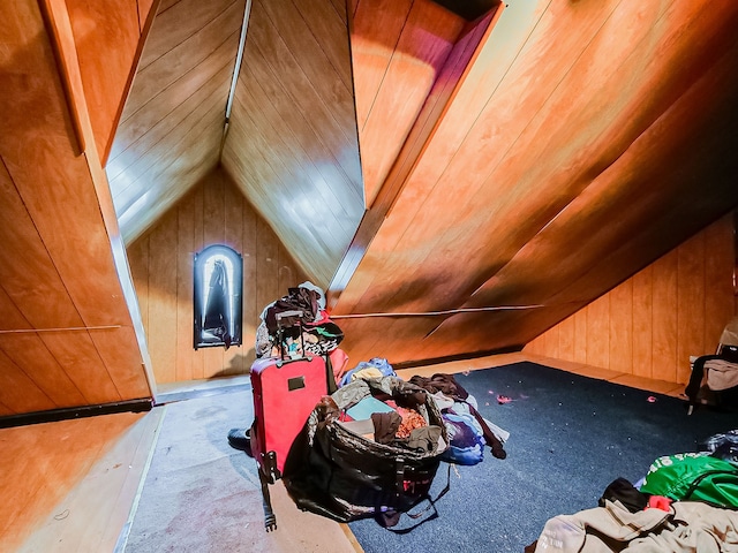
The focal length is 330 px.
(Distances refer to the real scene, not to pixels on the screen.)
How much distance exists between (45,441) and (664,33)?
415 centimetres

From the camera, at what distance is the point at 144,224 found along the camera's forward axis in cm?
335

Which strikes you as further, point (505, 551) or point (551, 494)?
point (551, 494)

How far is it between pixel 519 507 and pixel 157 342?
3871mm

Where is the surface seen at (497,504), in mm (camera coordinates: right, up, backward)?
(599, -1061, -1526)

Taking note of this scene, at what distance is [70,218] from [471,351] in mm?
4177

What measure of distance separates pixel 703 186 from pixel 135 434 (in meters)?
4.75

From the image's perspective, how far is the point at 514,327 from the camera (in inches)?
166

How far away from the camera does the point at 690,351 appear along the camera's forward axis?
323 centimetres

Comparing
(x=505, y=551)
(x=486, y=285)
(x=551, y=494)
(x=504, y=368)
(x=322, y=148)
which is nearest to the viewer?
(x=505, y=551)

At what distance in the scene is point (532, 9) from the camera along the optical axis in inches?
48.3

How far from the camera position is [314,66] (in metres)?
1.62

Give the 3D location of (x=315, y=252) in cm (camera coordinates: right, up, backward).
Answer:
(-52, 23, -319)

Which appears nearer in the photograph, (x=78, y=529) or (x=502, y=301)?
(x=78, y=529)

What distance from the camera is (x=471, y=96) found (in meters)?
1.48

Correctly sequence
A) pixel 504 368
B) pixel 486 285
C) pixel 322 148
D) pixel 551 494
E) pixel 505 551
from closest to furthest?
pixel 505 551
pixel 551 494
pixel 322 148
pixel 486 285
pixel 504 368

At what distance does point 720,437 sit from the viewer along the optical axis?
5.68 ft

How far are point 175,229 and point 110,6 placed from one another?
313cm

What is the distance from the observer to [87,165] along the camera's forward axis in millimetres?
1383

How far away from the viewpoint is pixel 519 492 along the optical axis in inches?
63.5

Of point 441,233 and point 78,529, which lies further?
point 441,233

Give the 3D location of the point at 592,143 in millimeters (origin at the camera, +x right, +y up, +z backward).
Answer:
(1365, 815, -2004)

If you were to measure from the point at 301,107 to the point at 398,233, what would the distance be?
0.95 meters
